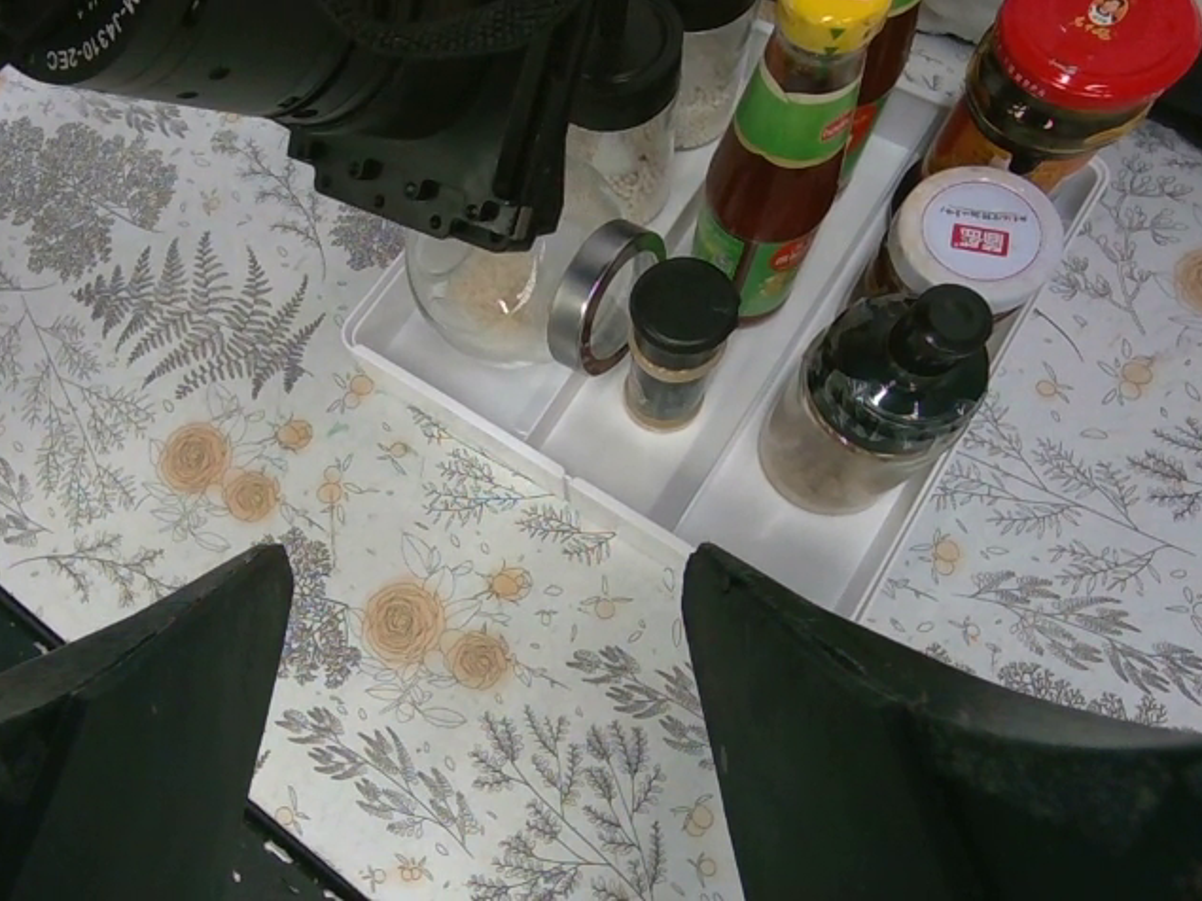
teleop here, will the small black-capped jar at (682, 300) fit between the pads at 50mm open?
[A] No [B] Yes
B
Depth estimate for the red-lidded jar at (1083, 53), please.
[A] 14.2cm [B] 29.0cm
B
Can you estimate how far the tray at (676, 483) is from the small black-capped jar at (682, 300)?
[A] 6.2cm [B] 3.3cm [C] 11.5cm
C
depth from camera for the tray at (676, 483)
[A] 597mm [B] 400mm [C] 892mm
B
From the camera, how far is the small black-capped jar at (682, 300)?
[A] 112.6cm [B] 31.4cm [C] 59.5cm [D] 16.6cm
B
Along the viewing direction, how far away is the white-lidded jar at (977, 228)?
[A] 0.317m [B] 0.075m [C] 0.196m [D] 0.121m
A
